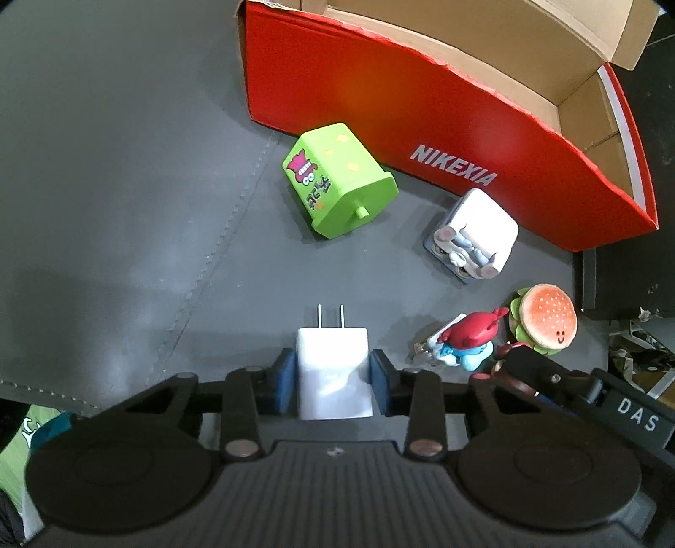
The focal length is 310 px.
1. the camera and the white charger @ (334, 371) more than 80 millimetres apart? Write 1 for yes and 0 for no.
1
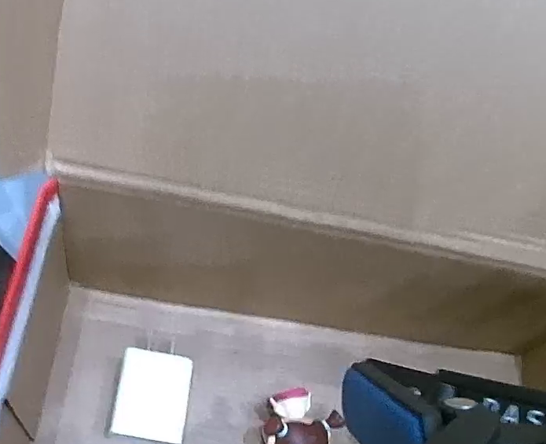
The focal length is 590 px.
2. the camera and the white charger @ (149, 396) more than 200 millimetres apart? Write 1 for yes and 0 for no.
1
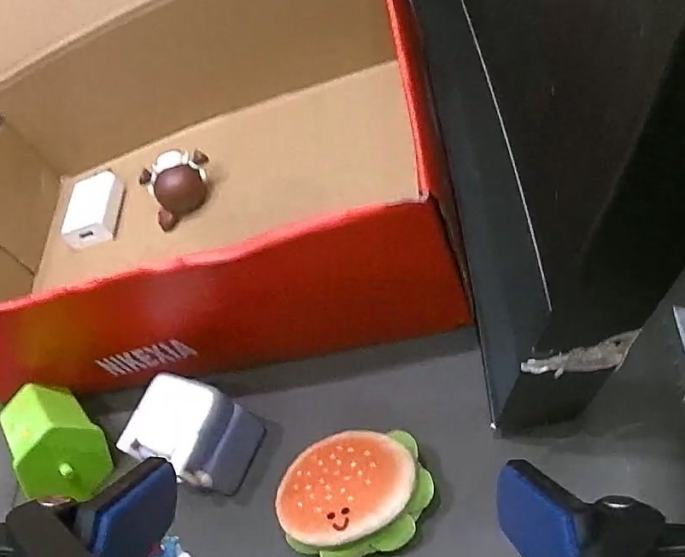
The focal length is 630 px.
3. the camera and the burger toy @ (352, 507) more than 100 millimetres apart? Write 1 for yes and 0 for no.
1
